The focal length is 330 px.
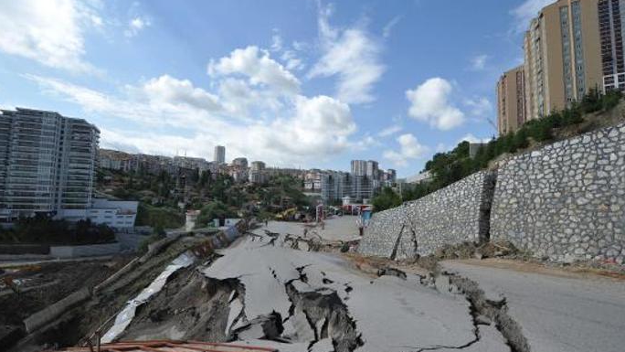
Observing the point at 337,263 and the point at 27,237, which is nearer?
the point at 337,263

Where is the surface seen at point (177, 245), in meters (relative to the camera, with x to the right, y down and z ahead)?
(-9.92, 5.12, 24.47)

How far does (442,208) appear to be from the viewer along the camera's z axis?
40.2 ft

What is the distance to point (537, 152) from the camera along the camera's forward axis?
330 inches

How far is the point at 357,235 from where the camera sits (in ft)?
113

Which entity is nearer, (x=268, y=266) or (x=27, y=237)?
(x=268, y=266)

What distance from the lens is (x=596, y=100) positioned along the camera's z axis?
34.9 meters

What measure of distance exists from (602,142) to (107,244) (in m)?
62.0

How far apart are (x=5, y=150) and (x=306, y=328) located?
7480cm

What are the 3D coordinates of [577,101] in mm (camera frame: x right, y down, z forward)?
(31689, -8845, 40282)

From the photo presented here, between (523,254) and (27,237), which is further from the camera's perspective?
(27,237)

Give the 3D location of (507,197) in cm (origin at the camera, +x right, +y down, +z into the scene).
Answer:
(524, 57, 901)

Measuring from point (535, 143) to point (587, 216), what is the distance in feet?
94.3

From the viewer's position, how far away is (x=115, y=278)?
2206cm

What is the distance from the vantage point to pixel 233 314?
656cm

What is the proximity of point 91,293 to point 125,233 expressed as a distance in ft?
143

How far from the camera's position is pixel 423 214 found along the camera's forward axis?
1401cm

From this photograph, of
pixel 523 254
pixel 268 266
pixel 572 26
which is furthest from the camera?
pixel 572 26

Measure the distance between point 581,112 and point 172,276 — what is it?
39.3 metres

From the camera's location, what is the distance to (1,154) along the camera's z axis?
57.1 m

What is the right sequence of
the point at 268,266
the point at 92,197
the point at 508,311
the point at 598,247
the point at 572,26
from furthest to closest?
the point at 92,197
the point at 572,26
the point at 268,266
the point at 598,247
the point at 508,311

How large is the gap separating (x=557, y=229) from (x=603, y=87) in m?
63.2

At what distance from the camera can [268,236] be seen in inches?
1146
